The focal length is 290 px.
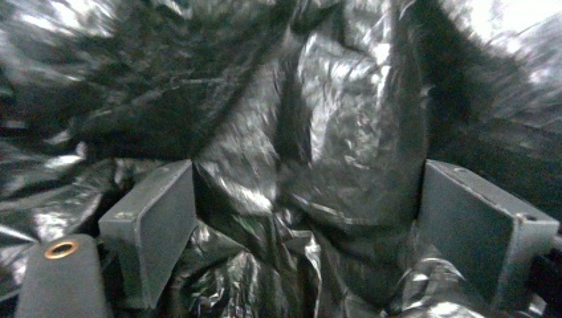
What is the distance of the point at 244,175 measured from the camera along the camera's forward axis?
0.096m

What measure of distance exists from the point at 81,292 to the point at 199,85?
0.210 feet

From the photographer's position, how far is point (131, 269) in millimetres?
65

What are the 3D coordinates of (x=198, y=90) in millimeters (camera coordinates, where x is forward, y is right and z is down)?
(92, -26, -22)

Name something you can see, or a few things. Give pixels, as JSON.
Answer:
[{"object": "bag", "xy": [332, 133]}]

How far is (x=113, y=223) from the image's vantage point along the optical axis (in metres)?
0.062

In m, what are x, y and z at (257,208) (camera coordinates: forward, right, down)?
(0.096, -0.008, 0.017)

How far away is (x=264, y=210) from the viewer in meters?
0.096

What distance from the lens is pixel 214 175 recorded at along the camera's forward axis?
0.096 meters

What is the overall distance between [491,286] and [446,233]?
1.8 cm

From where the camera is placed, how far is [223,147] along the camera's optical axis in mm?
95

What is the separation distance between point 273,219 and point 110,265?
0.161 ft

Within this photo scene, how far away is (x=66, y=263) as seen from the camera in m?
0.053

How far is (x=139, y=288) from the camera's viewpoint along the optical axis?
66 millimetres
